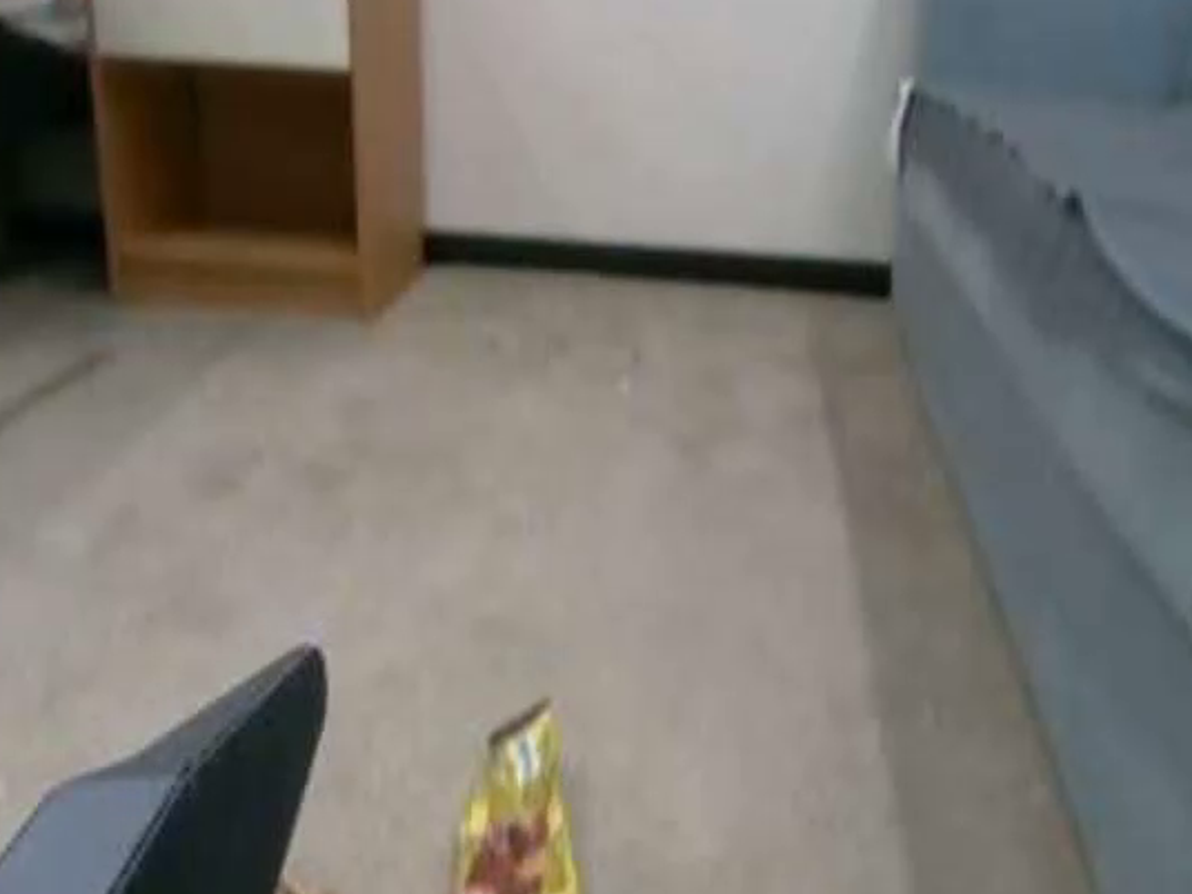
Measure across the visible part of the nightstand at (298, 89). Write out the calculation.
Real size ≈ 48.3 cm
Opposite edges: (92, 94), (421, 87)
Size in pixels = √((421 − 92)² + (94 − 87)²) = 329 px
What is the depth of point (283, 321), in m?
1.62
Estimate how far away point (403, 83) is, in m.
1.77
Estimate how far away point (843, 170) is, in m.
1.87
